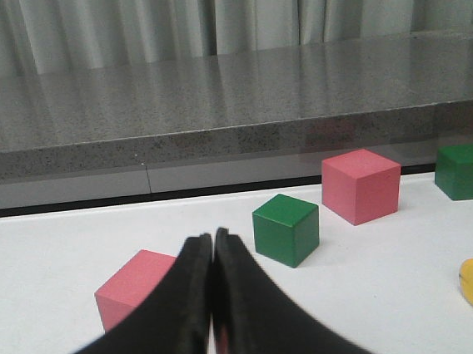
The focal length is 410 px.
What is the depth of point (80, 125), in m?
0.607
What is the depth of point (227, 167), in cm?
55.7
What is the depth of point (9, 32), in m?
1.115
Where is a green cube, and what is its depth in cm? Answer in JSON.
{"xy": [286, 221], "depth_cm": 39.2}
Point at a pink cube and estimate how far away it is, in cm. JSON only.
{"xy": [360, 178], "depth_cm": 43.6}
